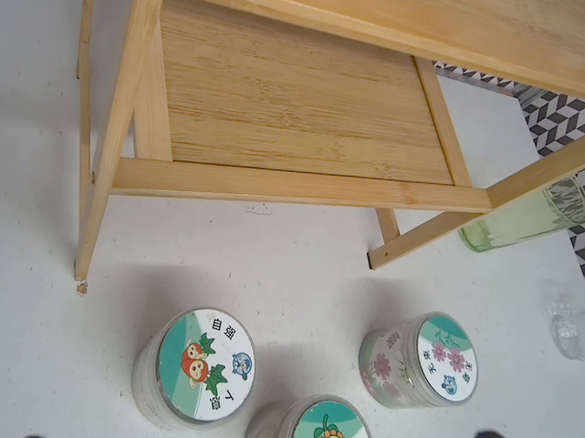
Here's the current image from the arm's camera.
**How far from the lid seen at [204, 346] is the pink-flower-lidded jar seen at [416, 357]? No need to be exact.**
Close to 8 in.

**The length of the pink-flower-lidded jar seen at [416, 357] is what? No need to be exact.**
That's around 4 in.

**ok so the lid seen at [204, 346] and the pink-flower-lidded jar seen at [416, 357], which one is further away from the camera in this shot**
That would be the pink-flower-lidded jar.

